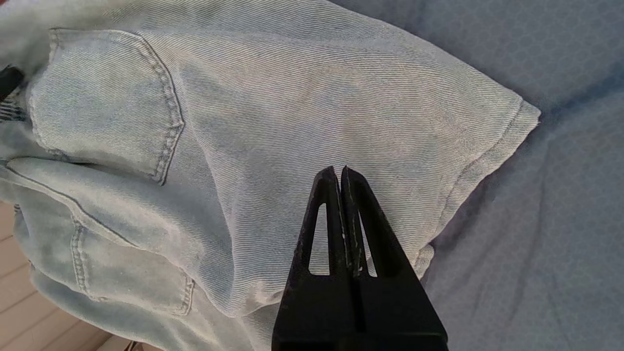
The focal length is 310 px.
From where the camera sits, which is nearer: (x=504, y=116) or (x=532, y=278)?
(x=504, y=116)

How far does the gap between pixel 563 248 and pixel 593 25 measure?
0.148m

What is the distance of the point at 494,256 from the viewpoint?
24.3 centimetres

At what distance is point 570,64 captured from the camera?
192 millimetres

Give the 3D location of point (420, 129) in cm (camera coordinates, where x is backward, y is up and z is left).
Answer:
(-19.2, 2.9, -6.5)

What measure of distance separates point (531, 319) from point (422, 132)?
0.187 m

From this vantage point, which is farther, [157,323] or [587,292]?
[157,323]

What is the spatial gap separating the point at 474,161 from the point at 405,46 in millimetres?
80

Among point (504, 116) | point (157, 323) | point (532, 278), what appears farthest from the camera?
point (157, 323)

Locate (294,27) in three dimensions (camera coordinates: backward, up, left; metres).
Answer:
(-0.206, 0.099, 0.012)

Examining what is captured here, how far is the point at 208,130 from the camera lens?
0.747 ft

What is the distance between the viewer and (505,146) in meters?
0.184

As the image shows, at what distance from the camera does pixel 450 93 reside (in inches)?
7.15

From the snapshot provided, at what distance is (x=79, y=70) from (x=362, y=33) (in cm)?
22.3

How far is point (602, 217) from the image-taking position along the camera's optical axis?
210mm

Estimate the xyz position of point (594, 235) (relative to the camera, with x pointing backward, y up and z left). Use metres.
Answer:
(-0.216, -0.041, -0.195)

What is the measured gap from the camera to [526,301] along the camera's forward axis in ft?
0.809

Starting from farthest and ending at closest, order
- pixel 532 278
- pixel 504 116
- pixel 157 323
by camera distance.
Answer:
1. pixel 157 323
2. pixel 532 278
3. pixel 504 116

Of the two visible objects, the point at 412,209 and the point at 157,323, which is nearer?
the point at 412,209

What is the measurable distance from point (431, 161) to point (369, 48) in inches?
3.05

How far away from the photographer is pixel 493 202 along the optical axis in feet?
0.759

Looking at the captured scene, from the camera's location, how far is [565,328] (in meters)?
0.244

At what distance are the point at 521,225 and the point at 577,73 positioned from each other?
0.107 metres
